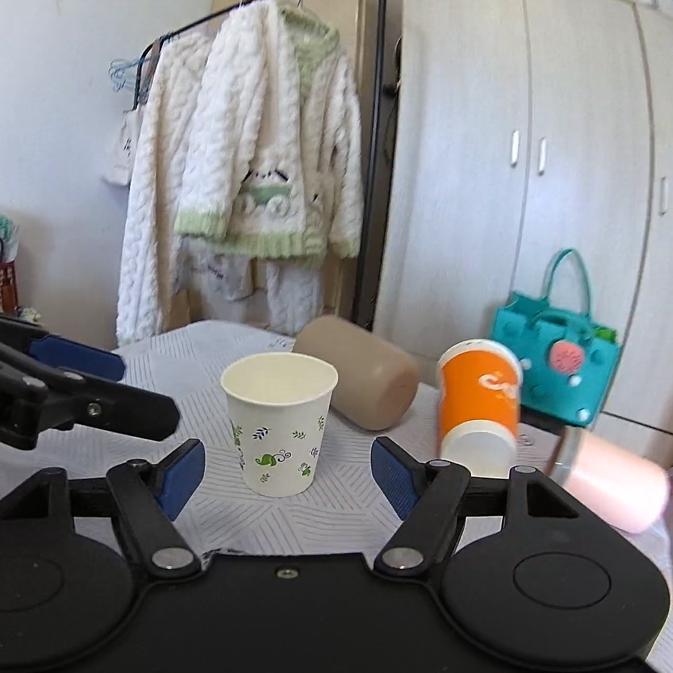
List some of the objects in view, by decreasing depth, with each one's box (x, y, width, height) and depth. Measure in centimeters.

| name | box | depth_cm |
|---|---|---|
| white fluffy pants | [266, 259, 58, 77] | 112.7 |
| white fluffy jacket | [175, 1, 187, 258] | 74.2 |
| teal handbag | [491, 249, 129, 178] | 62.9 |
| brown cylindrical cup | [293, 315, 127, 116] | 30.4 |
| orange cup | [438, 339, 85, 139] | 29.3 |
| white paper cup | [220, 352, 118, 145] | 21.0 |

